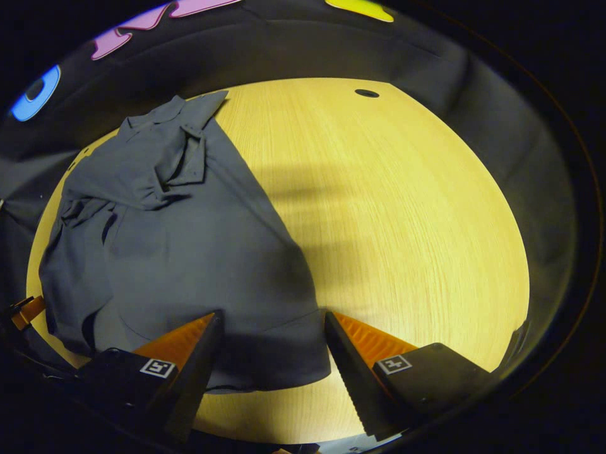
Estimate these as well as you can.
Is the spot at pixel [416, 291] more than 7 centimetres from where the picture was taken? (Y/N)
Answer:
Y
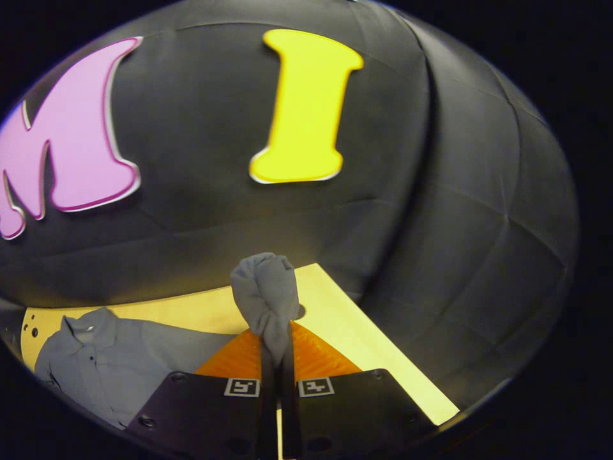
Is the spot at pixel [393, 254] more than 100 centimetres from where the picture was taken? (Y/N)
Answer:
N
